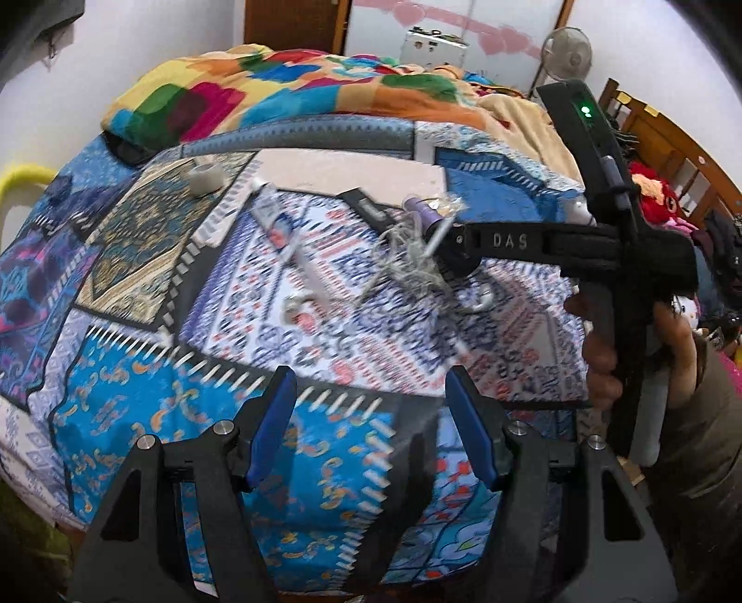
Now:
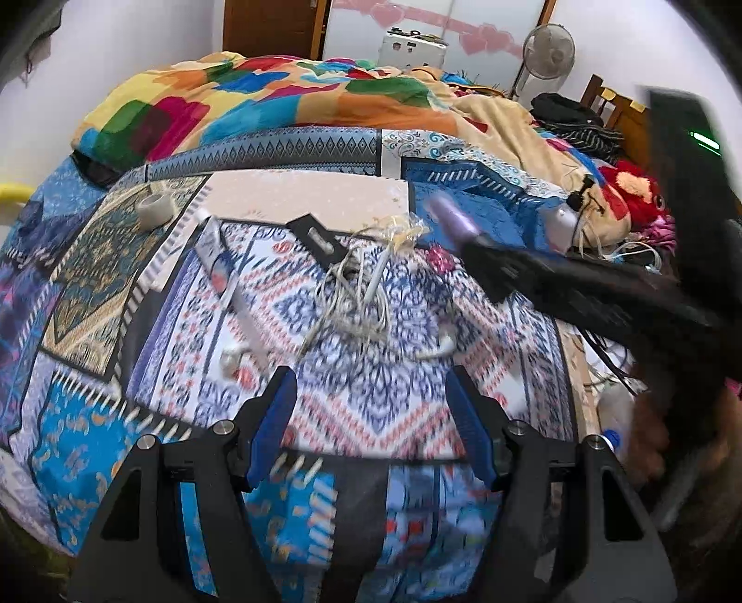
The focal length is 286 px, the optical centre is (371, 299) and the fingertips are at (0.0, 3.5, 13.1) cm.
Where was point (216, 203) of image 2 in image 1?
[268, 175]
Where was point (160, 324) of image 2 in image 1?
[216, 276]
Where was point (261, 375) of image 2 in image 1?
[323, 320]
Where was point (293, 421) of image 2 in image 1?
[352, 363]
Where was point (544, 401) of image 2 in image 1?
[569, 361]
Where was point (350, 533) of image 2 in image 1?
[403, 473]
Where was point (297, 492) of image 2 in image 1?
[354, 431]
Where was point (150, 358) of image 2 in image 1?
[205, 306]
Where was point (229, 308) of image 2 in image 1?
[290, 262]
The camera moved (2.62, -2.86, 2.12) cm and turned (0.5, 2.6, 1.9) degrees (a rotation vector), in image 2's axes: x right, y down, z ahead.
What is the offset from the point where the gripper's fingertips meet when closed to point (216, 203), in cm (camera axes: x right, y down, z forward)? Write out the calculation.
In image 1: (268, 175)
Lens distortion: too large to triangulate
Estimated depth ≈ 22.8 cm
Right of the camera ≈ -14.5 cm
Down from the camera ≈ -8.9 cm
Offset = (right, down, depth) - fingertips = (-14.5, -8.9, 22.8) - (0.0, 3.5, 13.1) = (-14.5, -12.4, 9.7) cm
Between the fingers? no
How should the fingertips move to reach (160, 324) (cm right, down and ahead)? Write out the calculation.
In image 1: (216, 276)
Lens distortion: too large to triangulate
Estimated depth ≈ 15.7 cm
Right of the camera ≈ -14.5 cm
Down from the camera ≈ 1.8 cm
Offset = (right, down, depth) - fingertips = (-14.5, 1.8, 15.7) - (0.0, 3.5, 13.1) = (-14.5, -1.7, 2.6) cm
Between the fingers? no
